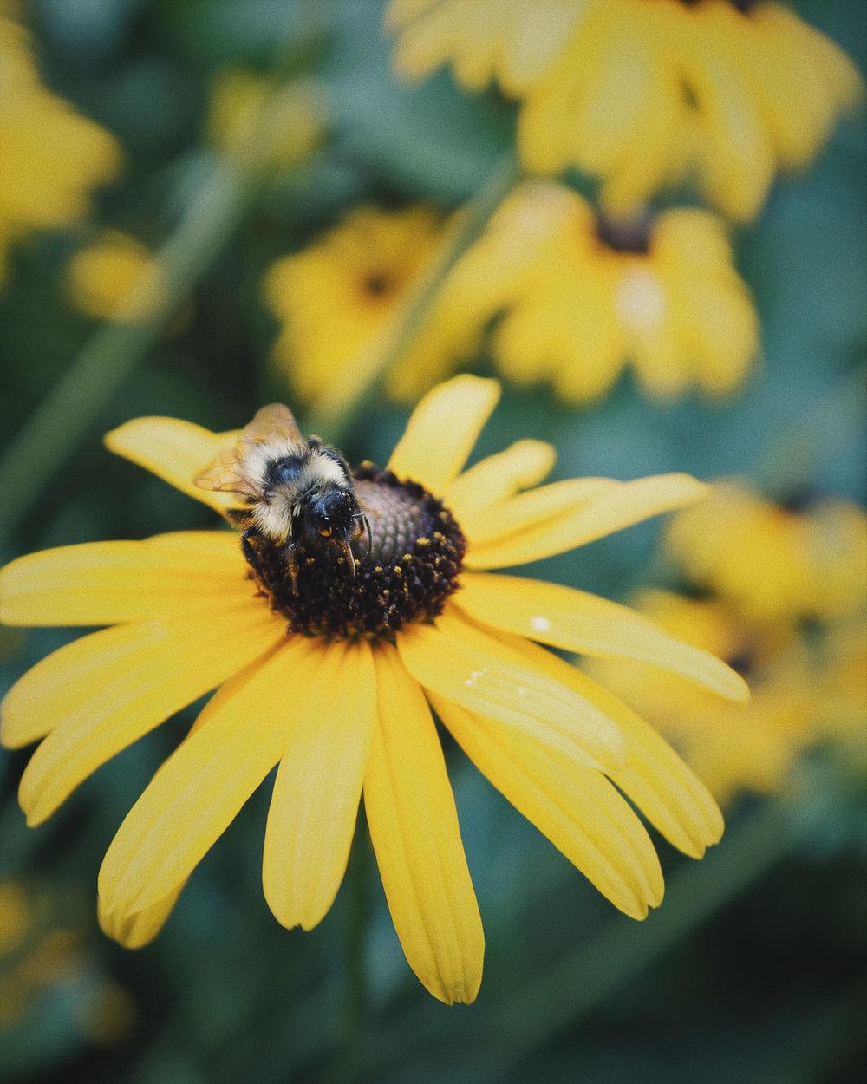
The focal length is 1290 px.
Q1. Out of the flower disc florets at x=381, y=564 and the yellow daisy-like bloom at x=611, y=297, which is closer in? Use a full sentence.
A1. When the flower disc florets at x=381, y=564 and the yellow daisy-like bloom at x=611, y=297 are compared by distance to the camera, the closer is the flower disc florets.

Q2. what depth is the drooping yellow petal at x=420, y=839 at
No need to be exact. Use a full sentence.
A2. Relative to the camera, the drooping yellow petal at x=420, y=839 sits at a depth of 0.09 metres.

